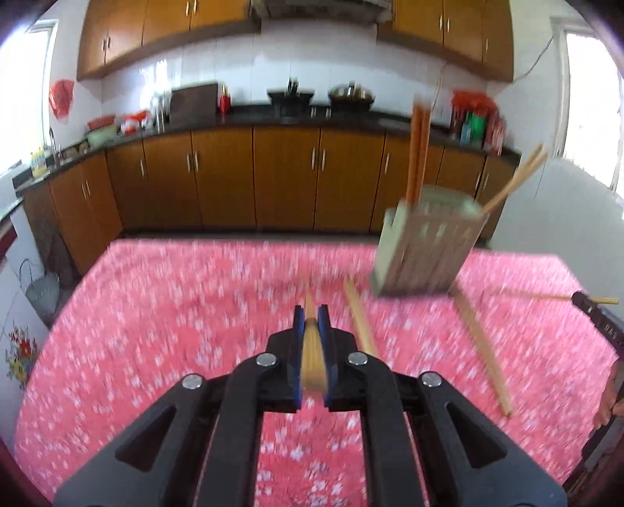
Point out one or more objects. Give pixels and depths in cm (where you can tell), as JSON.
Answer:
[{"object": "grey perforated utensil holder", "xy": [423, 250], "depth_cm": 27.9}, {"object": "red floral tablecloth", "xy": [176, 312], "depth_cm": 27.9}, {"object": "bamboo chopstick", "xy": [313, 351]}]

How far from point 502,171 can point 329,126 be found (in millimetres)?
1367

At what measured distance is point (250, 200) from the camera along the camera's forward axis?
147.1 cm

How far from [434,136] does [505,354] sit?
4.929 feet

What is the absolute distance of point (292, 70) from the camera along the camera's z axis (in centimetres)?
143.1

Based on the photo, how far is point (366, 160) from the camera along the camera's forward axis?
1337 mm

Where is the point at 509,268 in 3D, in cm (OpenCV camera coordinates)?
(46.2, 3.2, 41.4)

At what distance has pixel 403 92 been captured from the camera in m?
1.524

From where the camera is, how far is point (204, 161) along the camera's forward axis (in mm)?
1292

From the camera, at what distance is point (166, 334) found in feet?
0.815

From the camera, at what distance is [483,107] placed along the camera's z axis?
1294 mm

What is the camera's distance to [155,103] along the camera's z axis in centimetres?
137.2

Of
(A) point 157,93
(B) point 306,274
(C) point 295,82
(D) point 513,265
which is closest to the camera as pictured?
(B) point 306,274

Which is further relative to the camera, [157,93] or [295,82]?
[157,93]

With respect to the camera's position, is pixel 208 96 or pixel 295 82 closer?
pixel 295 82

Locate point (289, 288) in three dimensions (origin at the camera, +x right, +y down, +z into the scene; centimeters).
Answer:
(-2.9, 4.8, 33.6)

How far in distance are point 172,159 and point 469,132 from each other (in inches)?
86.62

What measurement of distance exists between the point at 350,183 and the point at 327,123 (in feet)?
1.322
